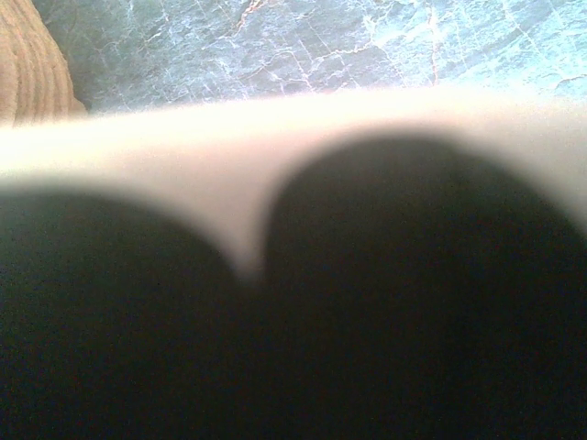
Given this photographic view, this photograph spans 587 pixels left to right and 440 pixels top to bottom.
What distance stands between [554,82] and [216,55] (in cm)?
18.7

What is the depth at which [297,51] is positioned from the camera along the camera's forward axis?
198mm

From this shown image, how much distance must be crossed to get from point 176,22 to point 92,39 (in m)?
0.049

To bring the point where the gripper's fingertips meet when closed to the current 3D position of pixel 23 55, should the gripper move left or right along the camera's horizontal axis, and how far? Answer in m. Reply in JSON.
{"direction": "left", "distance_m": 0.099}

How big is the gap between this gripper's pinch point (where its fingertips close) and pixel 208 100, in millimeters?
159

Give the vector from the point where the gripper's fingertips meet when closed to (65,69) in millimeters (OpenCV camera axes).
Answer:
(-97, -100, 60)

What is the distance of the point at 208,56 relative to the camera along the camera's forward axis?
0.655 ft

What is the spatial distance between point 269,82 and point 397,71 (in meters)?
0.071

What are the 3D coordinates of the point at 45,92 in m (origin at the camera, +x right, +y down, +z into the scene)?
(-0.097, -0.051, 0.142)

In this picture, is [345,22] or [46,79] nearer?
[46,79]

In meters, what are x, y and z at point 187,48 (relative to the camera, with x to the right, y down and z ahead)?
(-0.056, -0.096, 0.199)

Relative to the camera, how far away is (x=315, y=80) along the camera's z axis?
20.1 cm

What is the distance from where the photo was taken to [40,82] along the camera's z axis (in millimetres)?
139

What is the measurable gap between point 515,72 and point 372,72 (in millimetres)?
78

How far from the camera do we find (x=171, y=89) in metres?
0.204

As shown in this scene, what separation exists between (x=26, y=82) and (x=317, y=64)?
13.6cm

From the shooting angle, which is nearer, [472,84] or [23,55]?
[23,55]

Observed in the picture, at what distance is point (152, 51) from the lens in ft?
0.657

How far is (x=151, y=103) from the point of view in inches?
8.12

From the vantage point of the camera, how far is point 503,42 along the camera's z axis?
0.193 meters

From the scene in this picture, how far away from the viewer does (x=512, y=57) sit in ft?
0.639

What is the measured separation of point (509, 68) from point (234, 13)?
0.153 meters

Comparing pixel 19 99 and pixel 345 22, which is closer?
pixel 19 99

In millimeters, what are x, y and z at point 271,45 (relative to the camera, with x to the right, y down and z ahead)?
(-10, -97, 197)
